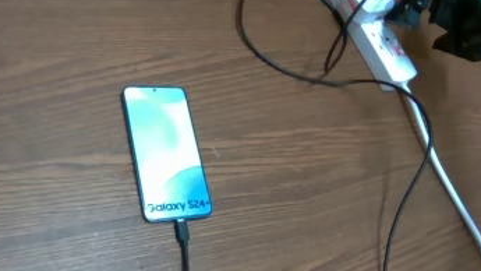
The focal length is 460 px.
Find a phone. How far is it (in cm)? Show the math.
Position in the image: (173, 189)
Edges: (132, 158), (197, 146)
Size in pixels = √((197 - 132)² + (158 - 146)²) = 66 px
Physical size ≈ 7.5 cm
Depth = focal length × physical size / size in pixels = 460 × 7.5 / 66 = 52.3 cm
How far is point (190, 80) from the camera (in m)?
0.547
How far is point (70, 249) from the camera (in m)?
0.425
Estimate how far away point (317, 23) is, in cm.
66.6
